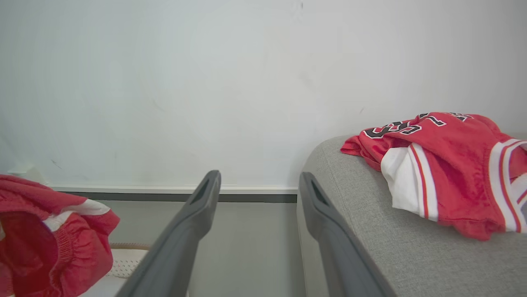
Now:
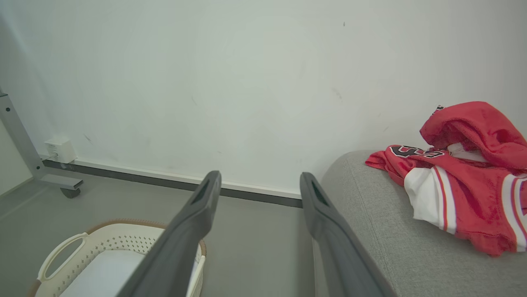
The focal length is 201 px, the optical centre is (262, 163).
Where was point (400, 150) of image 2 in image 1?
[374, 131]
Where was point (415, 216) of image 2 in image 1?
[393, 205]
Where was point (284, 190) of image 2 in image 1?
[268, 187]
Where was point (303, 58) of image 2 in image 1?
[263, 47]
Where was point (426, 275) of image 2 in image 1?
[411, 271]
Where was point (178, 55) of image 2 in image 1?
[130, 60]
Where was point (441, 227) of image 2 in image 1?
[422, 215]
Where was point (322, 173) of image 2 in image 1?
[301, 167]
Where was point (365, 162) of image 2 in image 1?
[341, 150]
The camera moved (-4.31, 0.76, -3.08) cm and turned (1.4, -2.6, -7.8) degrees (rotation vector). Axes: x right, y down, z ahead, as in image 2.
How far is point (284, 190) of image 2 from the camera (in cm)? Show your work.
In image 1: (268, 187)
Lens distortion: small
With the camera's turn undone = (268, 187) rotated by (-1.4, 2.6, 7.8) degrees = (273, 193)
Parallax in x = 273 - 284 = -11 px
Pixels from centre = 273 - 262 = 11 px
Depth = (focal length * move right - pixels from centre * move ahead) / parallax = (201 * (-4.31) - 11 * (-3.08)) / (-11) = (-866.31 - (-33.88)) / (-11) = -832.43 / (-11) = 75.7 cm
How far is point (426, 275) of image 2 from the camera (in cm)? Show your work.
In image 1: (411, 271)
Lens distortion: too large to triangulate
Depth by eye: about 21.5 cm
